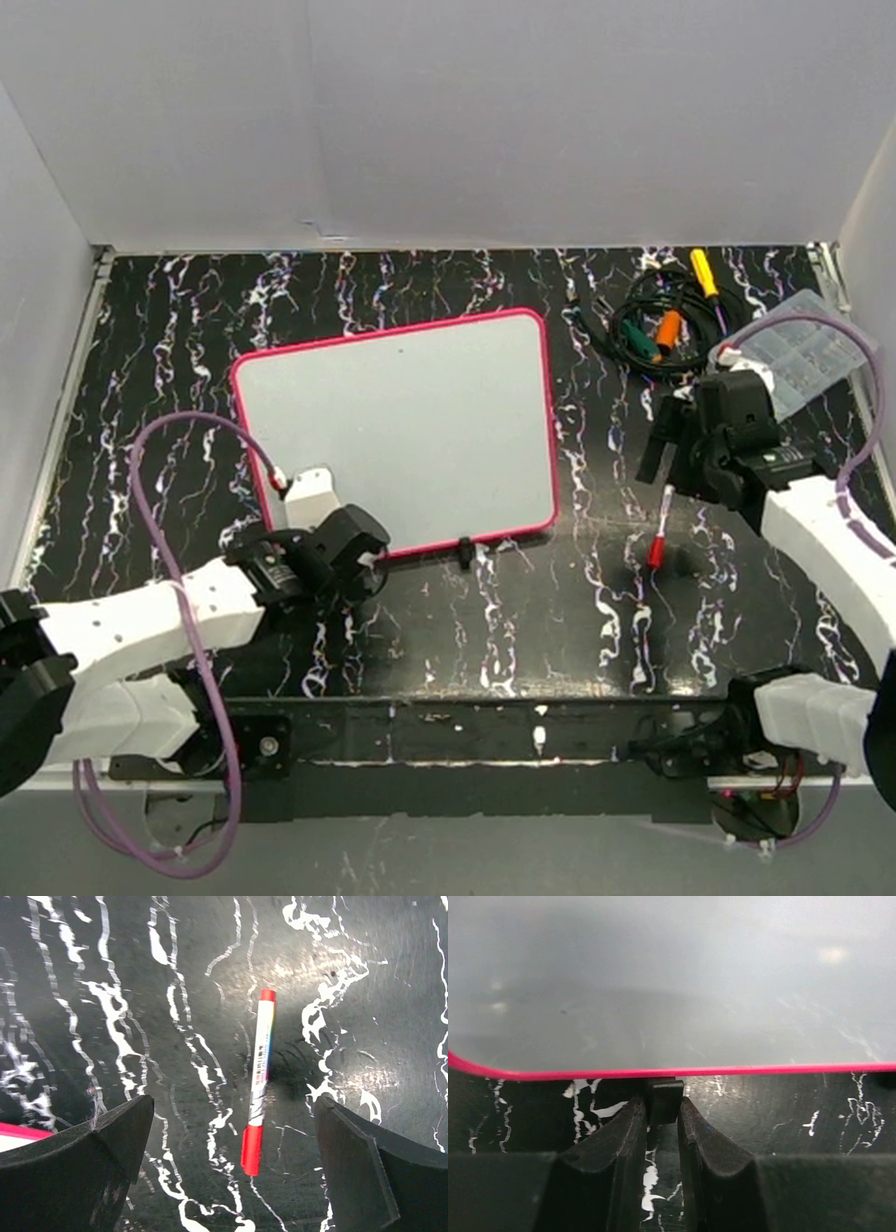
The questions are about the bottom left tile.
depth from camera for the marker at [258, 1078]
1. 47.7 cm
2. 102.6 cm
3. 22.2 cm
3. 22.2 cm
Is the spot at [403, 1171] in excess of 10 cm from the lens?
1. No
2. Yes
1. No
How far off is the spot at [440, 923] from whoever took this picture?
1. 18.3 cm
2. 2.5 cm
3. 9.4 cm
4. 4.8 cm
1. 18.3 cm
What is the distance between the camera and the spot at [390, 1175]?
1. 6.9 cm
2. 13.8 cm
1. 6.9 cm
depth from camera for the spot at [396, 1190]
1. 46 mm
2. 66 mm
2. 66 mm
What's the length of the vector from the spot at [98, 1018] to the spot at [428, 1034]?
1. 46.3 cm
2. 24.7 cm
2. 24.7 cm
